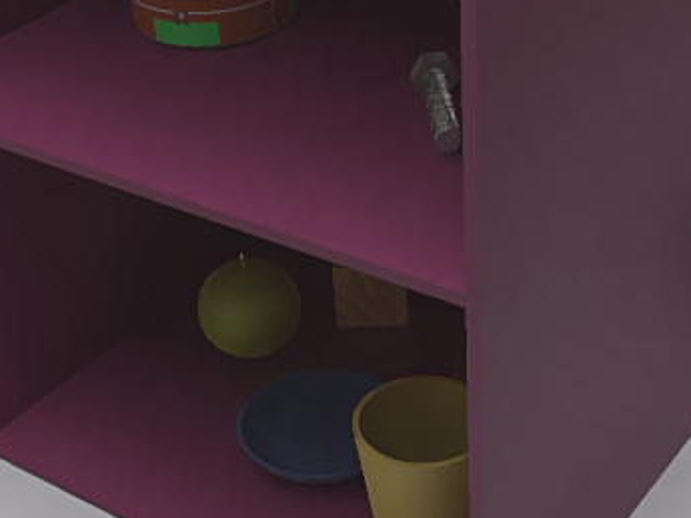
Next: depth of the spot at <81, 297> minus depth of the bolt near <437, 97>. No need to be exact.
Roughly 0.23 m.

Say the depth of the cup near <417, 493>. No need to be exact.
Around 0.65 m.

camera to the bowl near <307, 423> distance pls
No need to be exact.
Roughly 0.80 m.

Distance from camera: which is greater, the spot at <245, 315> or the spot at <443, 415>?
The spot at <245, 315>, I'd say.

